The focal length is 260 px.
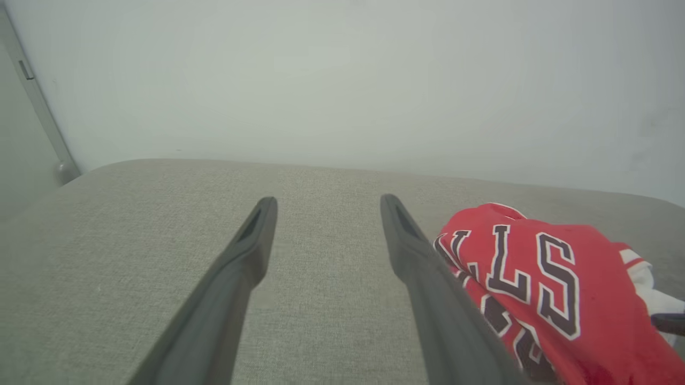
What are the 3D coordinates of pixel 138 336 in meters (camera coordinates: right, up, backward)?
(-0.146, -0.111, -0.183)

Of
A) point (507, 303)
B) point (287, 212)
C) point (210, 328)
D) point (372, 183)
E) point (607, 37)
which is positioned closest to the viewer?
point (210, 328)

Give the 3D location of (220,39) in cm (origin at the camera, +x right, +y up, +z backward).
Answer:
(-22.6, 27.2, -48.6)

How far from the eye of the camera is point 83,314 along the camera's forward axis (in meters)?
0.19

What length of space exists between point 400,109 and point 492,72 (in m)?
0.19

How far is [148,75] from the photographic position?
516 millimetres

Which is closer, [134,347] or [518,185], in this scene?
[134,347]

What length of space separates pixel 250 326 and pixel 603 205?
1.780 ft

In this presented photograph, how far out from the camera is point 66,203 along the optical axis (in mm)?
311

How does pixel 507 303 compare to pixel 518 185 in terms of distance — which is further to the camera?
pixel 518 185

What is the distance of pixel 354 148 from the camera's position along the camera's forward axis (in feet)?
1.96

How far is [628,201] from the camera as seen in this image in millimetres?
433

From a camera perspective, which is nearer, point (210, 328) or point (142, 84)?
point (210, 328)

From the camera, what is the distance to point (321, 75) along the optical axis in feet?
1.70

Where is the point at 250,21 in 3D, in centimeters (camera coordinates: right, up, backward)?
(-16.4, 29.7, -47.2)

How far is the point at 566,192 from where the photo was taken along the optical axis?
43.6 centimetres

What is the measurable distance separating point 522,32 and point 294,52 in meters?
0.43

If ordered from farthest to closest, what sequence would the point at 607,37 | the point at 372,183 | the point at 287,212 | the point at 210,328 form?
the point at 607,37, the point at 372,183, the point at 287,212, the point at 210,328

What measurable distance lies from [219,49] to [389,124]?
1.204ft

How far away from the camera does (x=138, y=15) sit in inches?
18.20

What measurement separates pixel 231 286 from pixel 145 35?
0.61 meters

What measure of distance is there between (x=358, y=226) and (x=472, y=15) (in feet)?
1.49

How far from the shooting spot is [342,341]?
19.2cm
